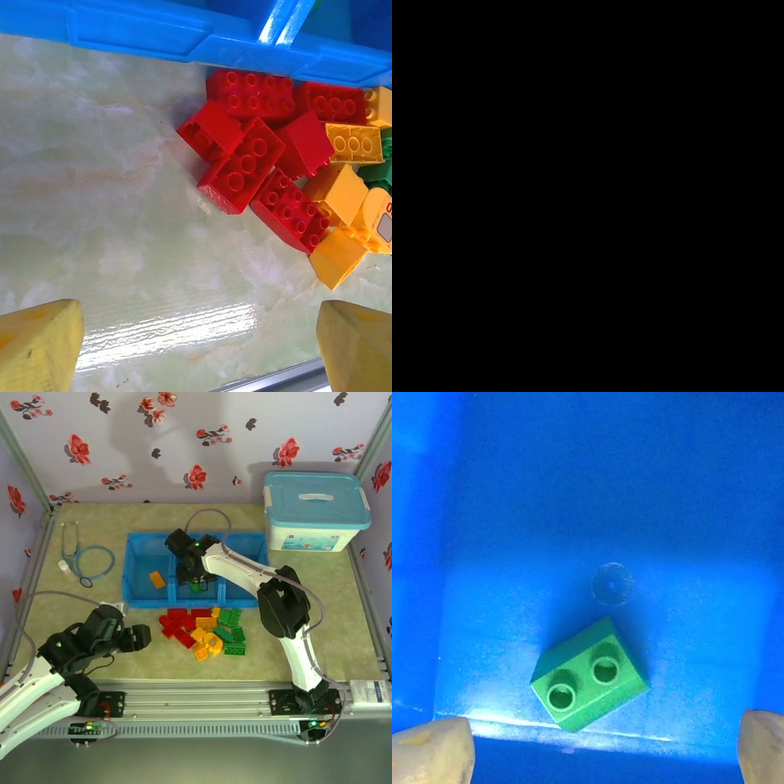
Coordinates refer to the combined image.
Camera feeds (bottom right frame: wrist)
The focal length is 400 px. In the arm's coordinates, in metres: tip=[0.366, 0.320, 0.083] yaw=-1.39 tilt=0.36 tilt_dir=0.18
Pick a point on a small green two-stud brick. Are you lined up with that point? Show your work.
Small green two-stud brick: at (590, 686)
Going straight down, the gripper lands at: (604, 684)
Offset right in the picture ~ -0.004 m
Offset up in the picture ~ 0.000 m
Picture right, in the arm's axes = (cos(yaw), sin(yaw)) = (cos(-1.39), sin(-1.39)) = (0.180, -0.984)
Picture up, in the arm's axes = (-sin(yaw), cos(yaw)) = (0.984, 0.180)
Move = offset right * picture right + offset up * picture up = -0.004 * (0.180, -0.984) + 0.000 * (0.984, 0.180) = (-0.001, 0.004) m
New position = tip + move = (0.366, 0.320) + (-0.001, 0.004) = (0.365, 0.324) m
Length of the move = sqrt((-0.001)**2 + 0.004**2) = 0.004 m
Lined up (within 0.02 m)? 0.004 < 0.02, so yes
